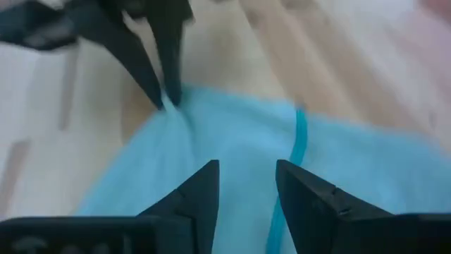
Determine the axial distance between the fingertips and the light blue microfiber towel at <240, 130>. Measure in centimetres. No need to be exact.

7 centimetres.

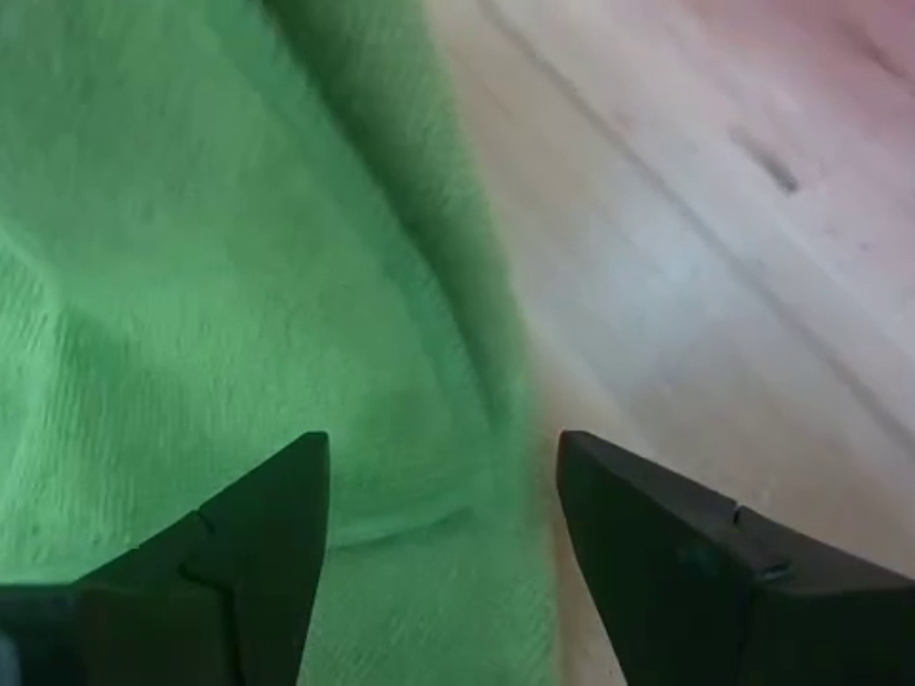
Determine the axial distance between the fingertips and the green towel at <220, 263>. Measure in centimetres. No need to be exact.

4 centimetres.

